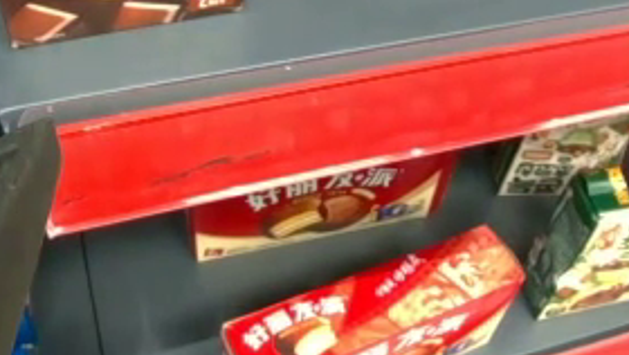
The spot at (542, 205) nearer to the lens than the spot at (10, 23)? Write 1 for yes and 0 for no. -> 0
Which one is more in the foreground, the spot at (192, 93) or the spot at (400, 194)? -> spot at (192, 93)
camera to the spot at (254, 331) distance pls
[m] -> 0.551
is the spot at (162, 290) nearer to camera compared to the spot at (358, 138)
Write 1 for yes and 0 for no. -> 0
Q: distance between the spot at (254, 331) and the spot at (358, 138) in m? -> 0.280
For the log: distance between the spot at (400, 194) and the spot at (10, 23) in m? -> 0.513
